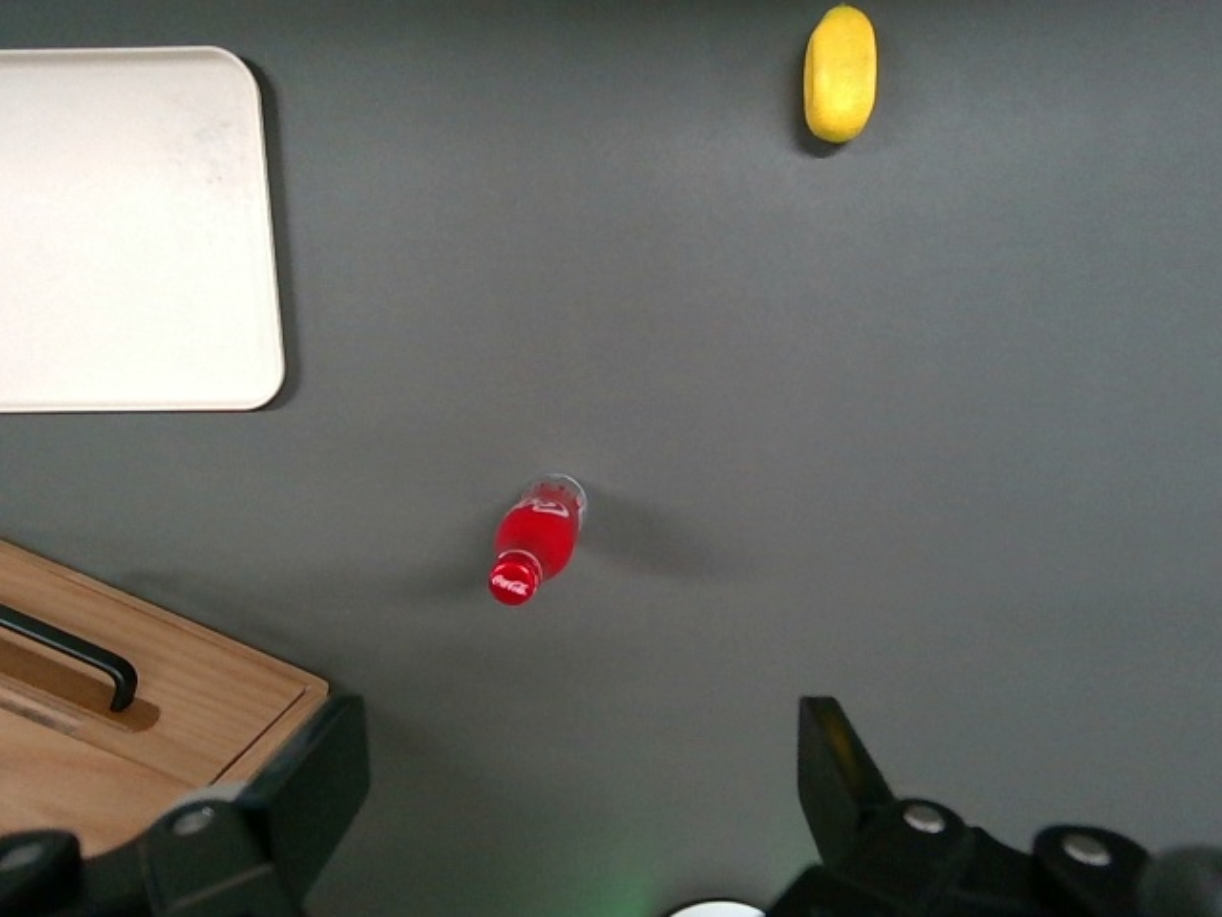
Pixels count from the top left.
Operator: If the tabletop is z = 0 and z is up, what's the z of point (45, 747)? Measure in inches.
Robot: 6.0 in
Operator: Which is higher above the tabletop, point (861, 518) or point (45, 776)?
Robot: Point (45, 776)
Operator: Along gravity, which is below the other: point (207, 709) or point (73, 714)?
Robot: Point (207, 709)
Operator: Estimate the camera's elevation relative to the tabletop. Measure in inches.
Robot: 23.5 in
